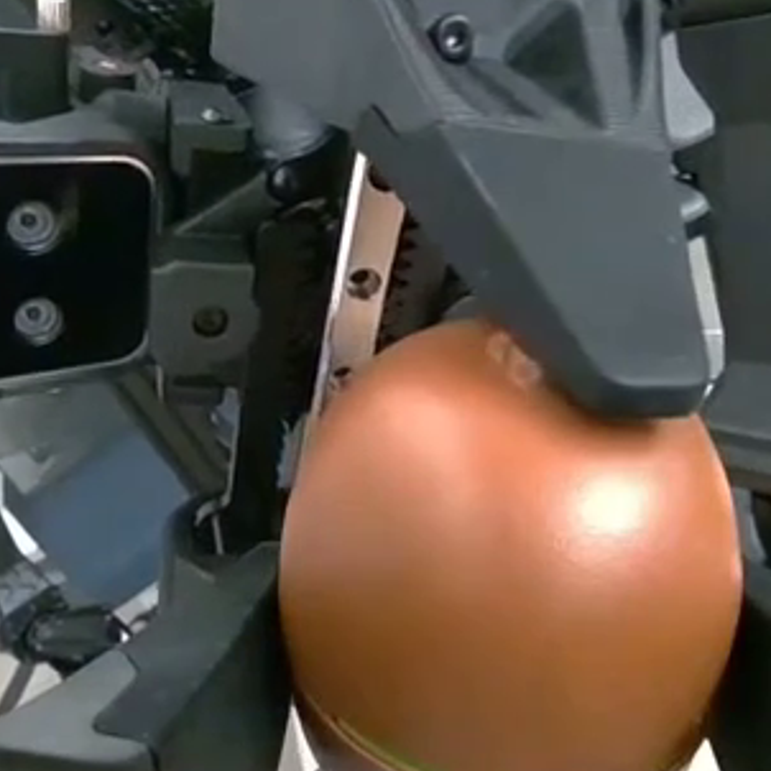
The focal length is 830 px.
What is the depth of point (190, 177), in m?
0.144
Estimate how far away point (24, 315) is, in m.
0.146
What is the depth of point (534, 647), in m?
0.074
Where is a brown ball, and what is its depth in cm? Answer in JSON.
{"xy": [514, 575], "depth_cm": 7.3}
